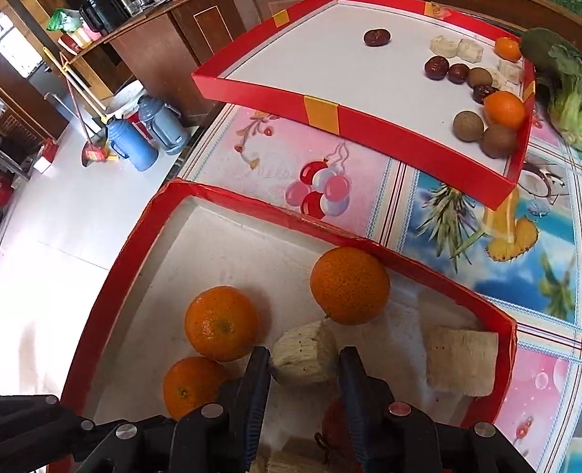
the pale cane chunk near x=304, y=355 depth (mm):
104
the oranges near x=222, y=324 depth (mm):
117
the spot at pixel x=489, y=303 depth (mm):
100
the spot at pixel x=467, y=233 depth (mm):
147
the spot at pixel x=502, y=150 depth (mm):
147
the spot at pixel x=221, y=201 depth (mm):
157
